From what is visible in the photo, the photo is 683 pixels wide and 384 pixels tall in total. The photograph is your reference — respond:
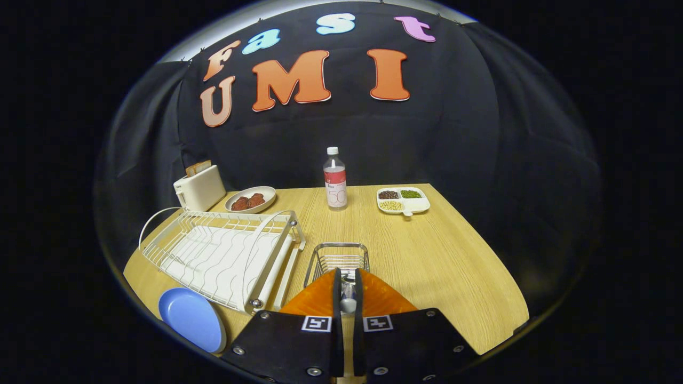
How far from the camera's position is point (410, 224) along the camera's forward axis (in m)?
0.403

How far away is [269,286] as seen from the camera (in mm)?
228

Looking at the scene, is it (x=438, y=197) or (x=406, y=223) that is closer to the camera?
(x=406, y=223)

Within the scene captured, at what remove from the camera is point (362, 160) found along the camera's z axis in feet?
2.204

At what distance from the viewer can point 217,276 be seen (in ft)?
0.755

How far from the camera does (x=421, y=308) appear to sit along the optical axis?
188mm

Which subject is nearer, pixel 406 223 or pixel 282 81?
pixel 406 223

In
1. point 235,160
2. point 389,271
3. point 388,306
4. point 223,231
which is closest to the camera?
point 388,306

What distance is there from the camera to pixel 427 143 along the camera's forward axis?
614mm

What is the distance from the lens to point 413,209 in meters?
0.446

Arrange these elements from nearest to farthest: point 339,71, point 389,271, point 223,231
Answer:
1. point 389,271
2. point 223,231
3. point 339,71

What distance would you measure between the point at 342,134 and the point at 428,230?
0.491 metres

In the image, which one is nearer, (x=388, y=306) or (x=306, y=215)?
(x=388, y=306)

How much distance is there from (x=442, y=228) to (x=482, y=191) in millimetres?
463

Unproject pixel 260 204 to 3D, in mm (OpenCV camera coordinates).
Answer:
(-278, 20, 523)

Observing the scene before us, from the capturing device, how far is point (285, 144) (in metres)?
0.656

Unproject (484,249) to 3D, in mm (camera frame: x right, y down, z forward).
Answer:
(298, 124, 271)

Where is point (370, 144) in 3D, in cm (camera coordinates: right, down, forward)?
(9.3, -24.0, 63.8)

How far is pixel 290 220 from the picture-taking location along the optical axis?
32.3cm

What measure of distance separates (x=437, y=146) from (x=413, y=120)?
15.8cm

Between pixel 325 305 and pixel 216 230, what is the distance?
0.452m

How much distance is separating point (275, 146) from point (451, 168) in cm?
75.0

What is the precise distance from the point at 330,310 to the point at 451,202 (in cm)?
77.6
